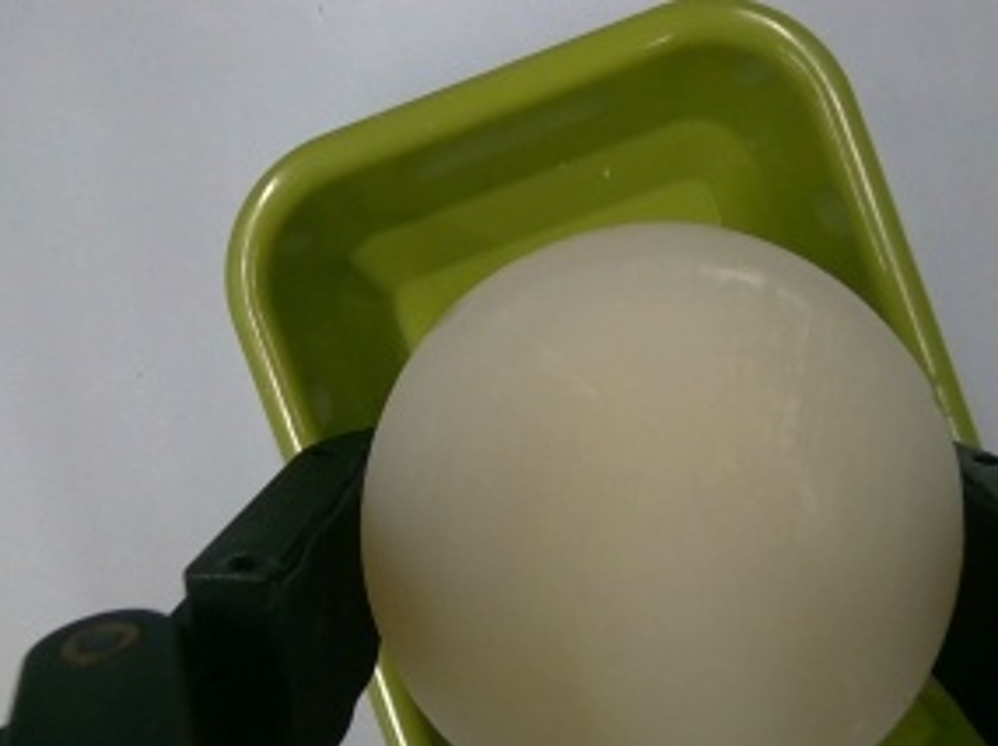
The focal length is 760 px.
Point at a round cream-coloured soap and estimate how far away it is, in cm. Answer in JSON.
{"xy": [663, 530], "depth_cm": 6.9}
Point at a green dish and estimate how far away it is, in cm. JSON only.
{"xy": [684, 117], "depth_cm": 12.1}
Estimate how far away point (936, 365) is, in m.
0.104
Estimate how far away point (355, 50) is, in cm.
14.6
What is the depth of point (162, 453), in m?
0.148
